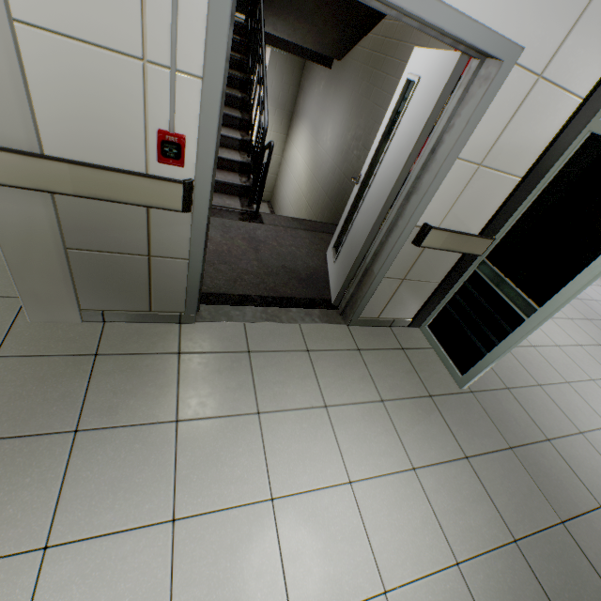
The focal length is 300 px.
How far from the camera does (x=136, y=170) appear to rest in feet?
5.01

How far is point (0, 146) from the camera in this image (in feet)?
4.28

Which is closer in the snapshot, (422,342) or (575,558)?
(575,558)

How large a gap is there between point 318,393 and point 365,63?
4621 millimetres

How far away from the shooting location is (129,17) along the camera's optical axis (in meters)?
1.15

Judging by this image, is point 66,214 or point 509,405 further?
point 509,405

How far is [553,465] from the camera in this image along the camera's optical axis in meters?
2.42

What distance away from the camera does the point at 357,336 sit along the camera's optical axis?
2836mm

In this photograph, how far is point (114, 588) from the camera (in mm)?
1252

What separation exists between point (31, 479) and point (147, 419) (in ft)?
1.74

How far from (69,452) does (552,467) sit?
3366mm

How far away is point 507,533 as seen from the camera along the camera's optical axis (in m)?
1.91

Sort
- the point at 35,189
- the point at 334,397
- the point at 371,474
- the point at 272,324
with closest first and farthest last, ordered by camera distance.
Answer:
the point at 35,189 < the point at 371,474 < the point at 334,397 < the point at 272,324

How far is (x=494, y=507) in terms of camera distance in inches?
79.2

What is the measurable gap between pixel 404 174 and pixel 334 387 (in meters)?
1.68

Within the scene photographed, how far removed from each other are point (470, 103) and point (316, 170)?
4.19 m

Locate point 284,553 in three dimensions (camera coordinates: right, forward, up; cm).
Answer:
(-8, 150, -126)

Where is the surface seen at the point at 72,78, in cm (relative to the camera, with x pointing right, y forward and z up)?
(-93, 123, 91)

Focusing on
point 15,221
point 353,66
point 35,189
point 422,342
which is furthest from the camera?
point 353,66

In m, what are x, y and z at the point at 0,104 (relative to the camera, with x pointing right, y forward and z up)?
(-1.21, 1.21, 0.79)

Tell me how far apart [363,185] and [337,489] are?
2625mm

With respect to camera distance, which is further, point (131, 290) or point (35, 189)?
point (131, 290)

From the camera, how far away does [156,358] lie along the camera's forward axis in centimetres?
206
